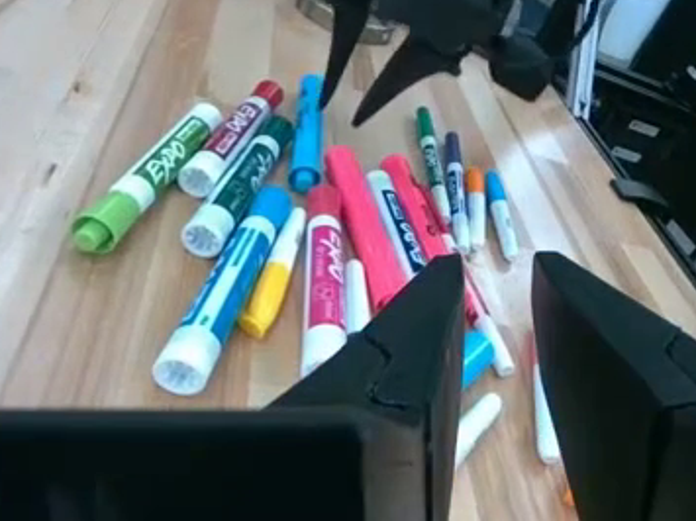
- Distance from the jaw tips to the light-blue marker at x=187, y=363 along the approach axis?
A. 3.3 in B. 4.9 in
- A
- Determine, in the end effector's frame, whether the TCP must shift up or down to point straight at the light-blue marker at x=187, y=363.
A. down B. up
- A
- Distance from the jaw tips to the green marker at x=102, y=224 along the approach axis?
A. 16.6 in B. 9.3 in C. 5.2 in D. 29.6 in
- C
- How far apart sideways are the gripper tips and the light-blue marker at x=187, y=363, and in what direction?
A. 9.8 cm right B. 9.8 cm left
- B
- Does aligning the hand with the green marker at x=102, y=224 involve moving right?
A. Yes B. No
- B
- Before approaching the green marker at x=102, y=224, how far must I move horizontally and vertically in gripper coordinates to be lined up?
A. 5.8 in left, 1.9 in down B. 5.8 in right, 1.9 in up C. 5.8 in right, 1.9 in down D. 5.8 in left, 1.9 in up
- A
